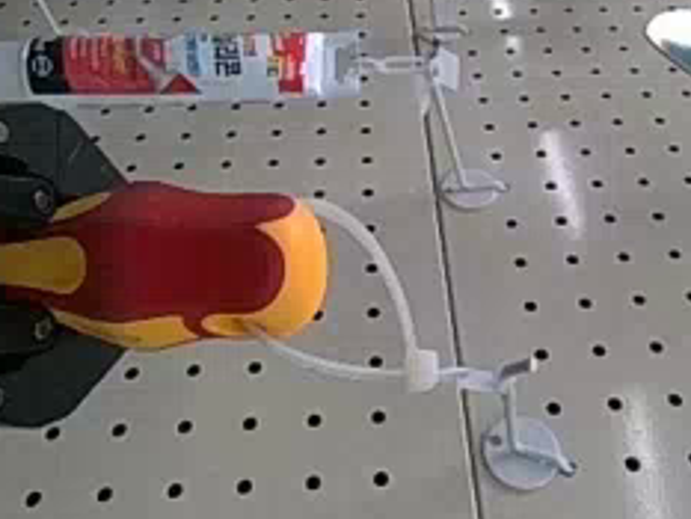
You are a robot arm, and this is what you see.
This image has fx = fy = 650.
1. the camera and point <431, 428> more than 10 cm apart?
yes
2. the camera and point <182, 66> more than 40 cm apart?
no
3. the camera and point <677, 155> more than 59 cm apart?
no
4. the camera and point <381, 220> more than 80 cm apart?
no
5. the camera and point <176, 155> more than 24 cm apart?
yes
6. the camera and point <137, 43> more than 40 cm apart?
no
